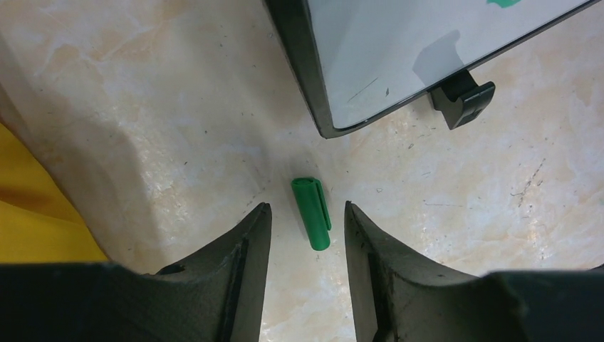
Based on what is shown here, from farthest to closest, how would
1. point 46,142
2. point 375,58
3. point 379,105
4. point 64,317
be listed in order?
point 46,142 > point 379,105 > point 375,58 > point 64,317

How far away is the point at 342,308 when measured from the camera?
7.71 inches

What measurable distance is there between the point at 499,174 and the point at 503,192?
0.013 meters

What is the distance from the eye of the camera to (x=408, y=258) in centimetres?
9.1

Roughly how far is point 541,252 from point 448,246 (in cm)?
7.3

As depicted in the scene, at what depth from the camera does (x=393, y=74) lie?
0.090m

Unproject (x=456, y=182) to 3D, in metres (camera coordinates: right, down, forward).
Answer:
(0.085, 0.006, 0.173)

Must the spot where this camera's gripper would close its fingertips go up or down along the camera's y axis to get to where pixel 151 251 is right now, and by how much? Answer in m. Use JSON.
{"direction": "down", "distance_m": 0.023}

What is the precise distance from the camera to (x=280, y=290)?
0.601 feet

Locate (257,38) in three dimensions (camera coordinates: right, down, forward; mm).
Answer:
(-21, -56, 130)

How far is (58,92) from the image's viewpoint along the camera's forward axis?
126 millimetres

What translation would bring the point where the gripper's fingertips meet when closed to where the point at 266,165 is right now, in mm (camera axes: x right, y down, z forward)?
(-20, -22, 3)

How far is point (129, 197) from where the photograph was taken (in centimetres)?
14.8

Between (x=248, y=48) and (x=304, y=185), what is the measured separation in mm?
67

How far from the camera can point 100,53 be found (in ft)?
0.405

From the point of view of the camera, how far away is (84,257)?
0.119 metres

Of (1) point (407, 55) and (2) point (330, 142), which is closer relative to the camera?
(1) point (407, 55)

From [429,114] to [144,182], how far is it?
0.471 ft

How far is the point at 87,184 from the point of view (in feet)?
0.467

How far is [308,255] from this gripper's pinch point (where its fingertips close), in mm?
40

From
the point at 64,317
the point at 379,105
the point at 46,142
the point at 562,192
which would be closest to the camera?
the point at 64,317

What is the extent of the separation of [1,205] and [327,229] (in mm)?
130

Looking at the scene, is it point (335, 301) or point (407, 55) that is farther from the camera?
point (335, 301)

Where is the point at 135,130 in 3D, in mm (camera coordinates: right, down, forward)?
(-77, -18, 137)

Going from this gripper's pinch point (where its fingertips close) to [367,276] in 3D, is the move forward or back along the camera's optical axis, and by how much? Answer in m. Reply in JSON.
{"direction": "back", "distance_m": 0.064}

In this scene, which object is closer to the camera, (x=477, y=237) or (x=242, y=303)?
(x=242, y=303)

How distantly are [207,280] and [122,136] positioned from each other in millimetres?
104
